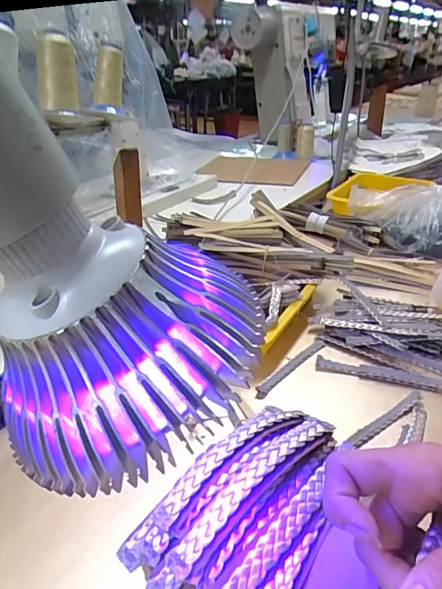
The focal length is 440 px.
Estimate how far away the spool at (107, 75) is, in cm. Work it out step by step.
Edges: (113, 45), (106, 114)
True span ≈ 11.3 cm
Span in pixels = √((113 - 106)² + (114 - 45)²) = 69 px
Depth = focal length · true span / span in pixels = 440 · 11.3 / 69 = 72.1 cm
